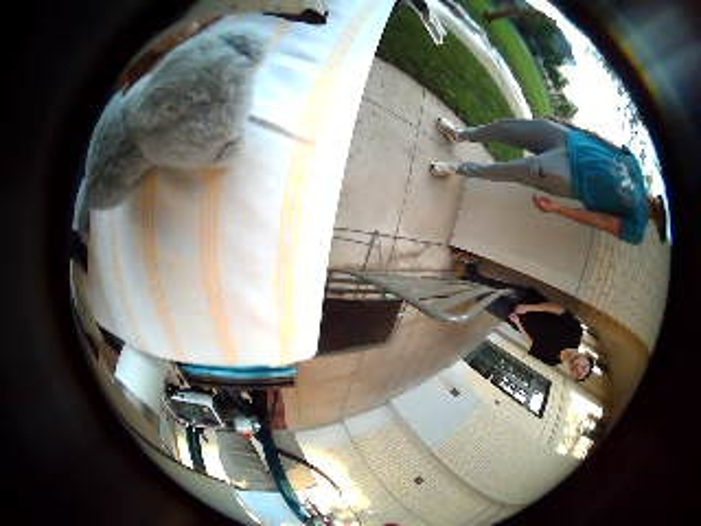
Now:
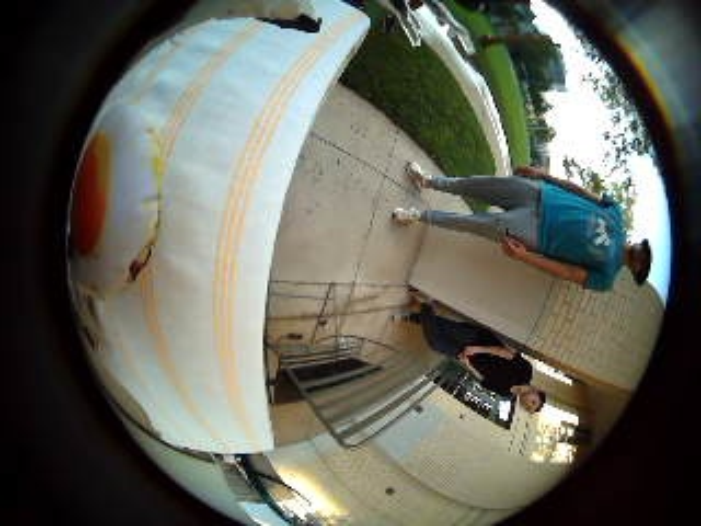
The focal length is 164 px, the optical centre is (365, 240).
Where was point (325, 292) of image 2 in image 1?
[368, 240]
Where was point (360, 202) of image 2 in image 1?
[397, 152]
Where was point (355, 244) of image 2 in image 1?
[396, 193]
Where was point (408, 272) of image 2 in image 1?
[449, 228]
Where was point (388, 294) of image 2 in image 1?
[430, 252]
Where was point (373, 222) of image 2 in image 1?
[411, 172]
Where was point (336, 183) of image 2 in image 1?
[373, 131]
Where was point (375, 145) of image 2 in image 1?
[406, 102]
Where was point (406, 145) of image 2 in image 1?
[434, 103]
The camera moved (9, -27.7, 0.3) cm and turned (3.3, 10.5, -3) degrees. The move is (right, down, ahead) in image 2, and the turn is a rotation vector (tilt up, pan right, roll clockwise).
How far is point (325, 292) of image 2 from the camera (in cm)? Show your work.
Match in image 1: (368, 240)
Lens distortion: small
Corrected for the turn = (368, 240) rotated by (-3.3, -10.5, 3) degrees = (337, 249)
Shift in y = 249 - 292 = -43 px
Pixels from centre = 249 - 240 = 9 px
Depth = (focal length × move down - pixels from centre × move ahead) / shift = (164 × (-27.7) - 9 × 0.3) / (-43) = (-4542.8 - 2.7) / (-43) = -4545.5 / (-43) = 105.7 cm
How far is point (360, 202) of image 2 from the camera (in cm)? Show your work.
Match in image 1: (397, 152)
Lens distortion: too large to triangulate
Depth ≈ 105.1 cm
